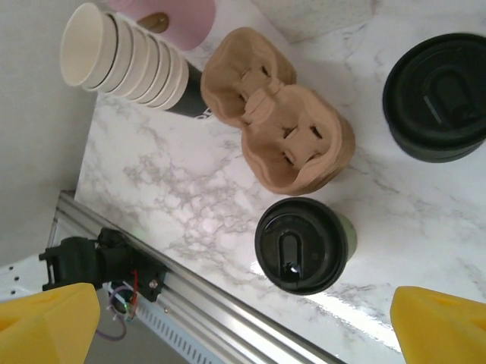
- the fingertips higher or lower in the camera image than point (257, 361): higher
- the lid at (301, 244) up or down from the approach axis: down
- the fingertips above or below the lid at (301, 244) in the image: below
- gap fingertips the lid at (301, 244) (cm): 17.3
